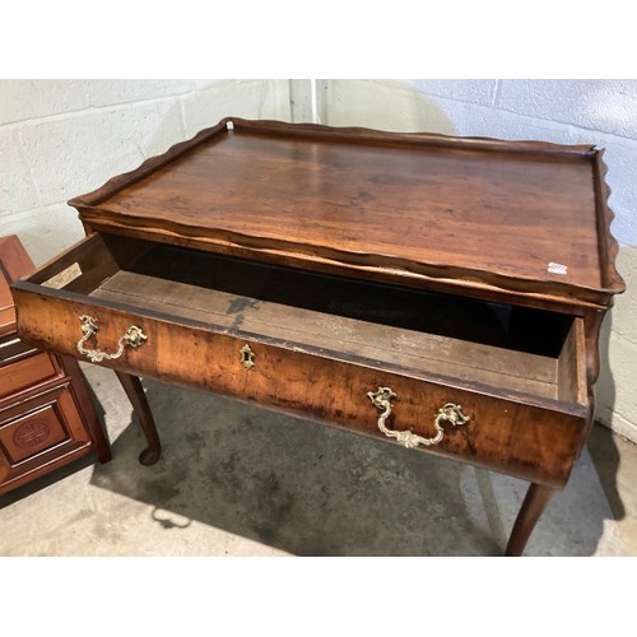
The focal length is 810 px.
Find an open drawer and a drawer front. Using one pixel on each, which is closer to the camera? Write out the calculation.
Open drawer: at (324, 347), depth: about 104.1 cm
Drawer front: at (321, 386), depth: about 93.3 cm
Compare the depths: 93.3 < 104.1
Closer to the camera: drawer front
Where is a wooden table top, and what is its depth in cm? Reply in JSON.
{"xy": [381, 203], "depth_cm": 108.4}
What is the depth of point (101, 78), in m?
1.372
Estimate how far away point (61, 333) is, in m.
1.020
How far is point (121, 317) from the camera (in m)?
0.980
